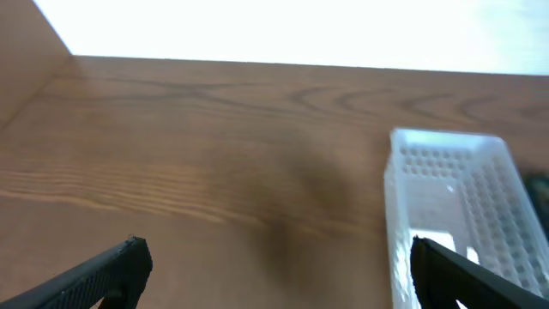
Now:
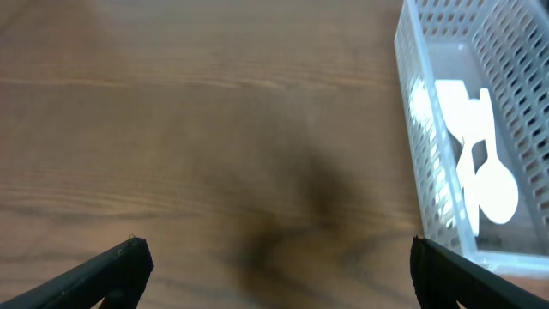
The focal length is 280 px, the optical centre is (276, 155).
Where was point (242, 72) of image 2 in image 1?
[228, 200]
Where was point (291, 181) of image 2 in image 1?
out of view
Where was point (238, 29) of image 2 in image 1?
[231, 144]
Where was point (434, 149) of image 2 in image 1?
out of view
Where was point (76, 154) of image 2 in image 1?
hidden
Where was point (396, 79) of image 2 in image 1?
[383, 225]
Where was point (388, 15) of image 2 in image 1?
[380, 142]
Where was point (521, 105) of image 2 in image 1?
hidden
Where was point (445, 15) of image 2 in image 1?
[435, 162]
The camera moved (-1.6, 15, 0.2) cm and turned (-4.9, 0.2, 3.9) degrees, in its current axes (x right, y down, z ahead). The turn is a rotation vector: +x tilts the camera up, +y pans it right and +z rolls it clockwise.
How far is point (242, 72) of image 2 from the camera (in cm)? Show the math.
Match in image 1: (228, 200)
Lens distortion: small
Corrected for the turn = (228, 200) rotated by (4.9, -0.2, -3.9) degrees = (230, 179)
Shift in y = 179 − 72 = 107 px
Pixels from centre = 179 − 155 = 24 px
Depth = (focal length × move down − pixels from centre × move ahead) ÷ shift = (280 × 15 − 24 × 0.2) ÷ 107 = (4200 − 4.8) ÷ 107 = 4195.2 ÷ 107 = 39.2 cm
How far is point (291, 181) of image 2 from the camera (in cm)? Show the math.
Match in image 1: out of view, so can't triangulate
Depth ≈ 29.8 cm
